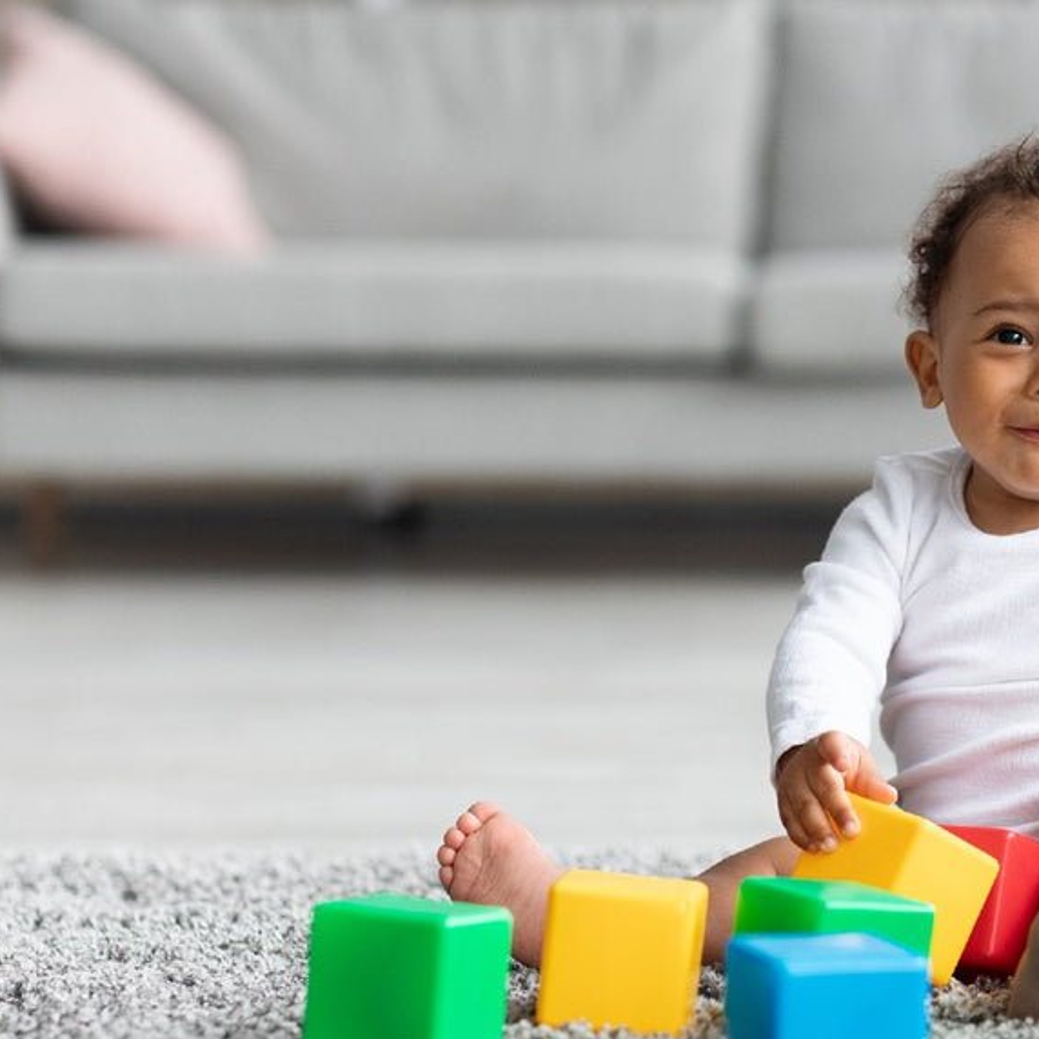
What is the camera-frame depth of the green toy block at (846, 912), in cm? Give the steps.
Edges: (736, 904), (934, 924)
Real size across the view ~ 7.3 cm
Size in the image = sqrt((934 - 736)**2 + (924 - 904)**2) = 199 px
Focal length ~ 4570 px
Depth = focal length * real size / size in the image = 4570 * 7.3 / 199 = 167.6 cm
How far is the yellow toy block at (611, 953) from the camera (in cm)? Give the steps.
Edges: (542, 952), (702, 952)
Real size across the view ~ 6.0 cm
Size in the image = 702 - 542 = 160 px
Depth = focal length * real size / size in the image = 4570 * 6.0 / 160 = 171.4 cm
